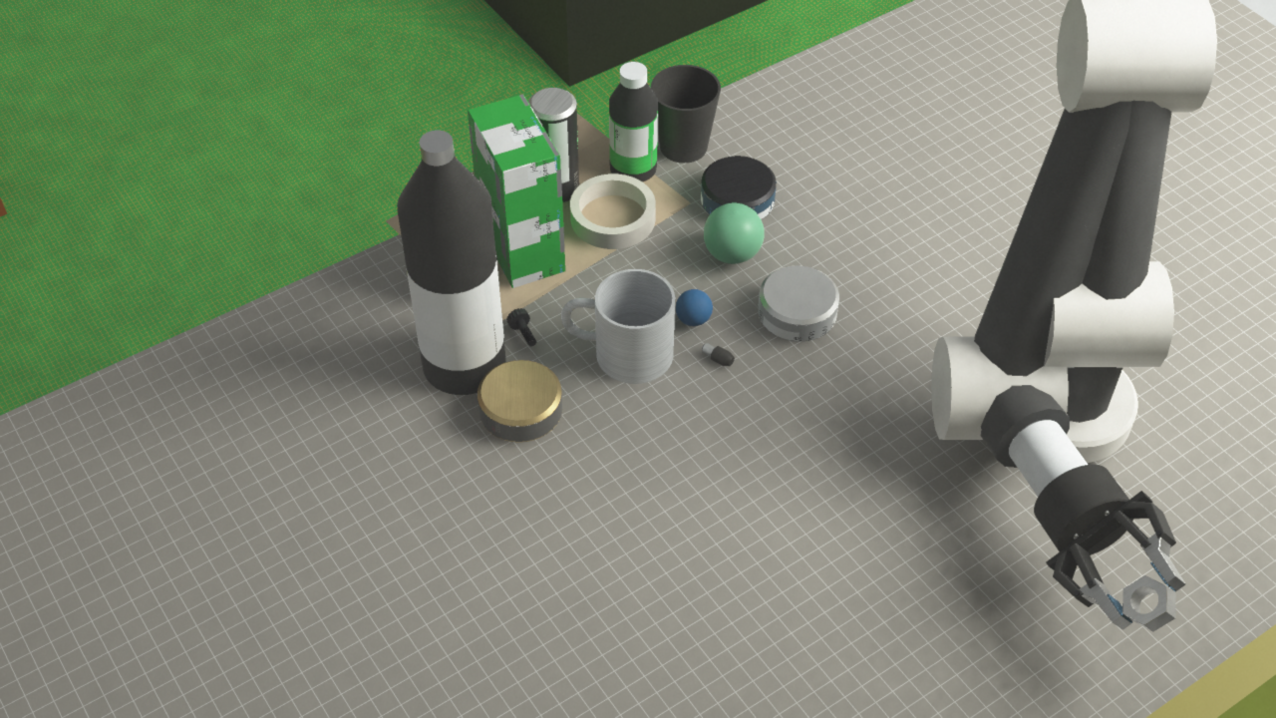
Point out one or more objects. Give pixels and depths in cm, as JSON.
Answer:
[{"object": "bolt", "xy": [520, 323], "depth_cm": 166.9}]

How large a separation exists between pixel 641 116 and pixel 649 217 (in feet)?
0.371

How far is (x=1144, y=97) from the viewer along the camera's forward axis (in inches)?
53.80

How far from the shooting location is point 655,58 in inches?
123.37

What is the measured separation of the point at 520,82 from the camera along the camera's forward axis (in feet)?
10.124

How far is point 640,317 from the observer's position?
167.6 cm

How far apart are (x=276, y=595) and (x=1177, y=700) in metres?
0.914

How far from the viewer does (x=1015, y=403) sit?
146.9 cm

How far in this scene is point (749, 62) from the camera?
3.127 meters

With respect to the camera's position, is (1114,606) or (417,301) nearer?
(1114,606)

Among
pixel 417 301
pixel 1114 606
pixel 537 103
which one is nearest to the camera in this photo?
pixel 1114 606

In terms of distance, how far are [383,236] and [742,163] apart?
3.824ft

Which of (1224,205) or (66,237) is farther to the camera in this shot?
(66,237)

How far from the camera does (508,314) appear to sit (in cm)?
167.2

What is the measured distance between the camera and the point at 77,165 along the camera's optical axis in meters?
2.931

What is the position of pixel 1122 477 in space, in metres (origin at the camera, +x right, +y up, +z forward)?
(0.481, -0.117, 1.564)

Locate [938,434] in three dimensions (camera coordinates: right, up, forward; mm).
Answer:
(295, -74, 1545)

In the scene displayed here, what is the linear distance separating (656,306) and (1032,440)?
418 mm
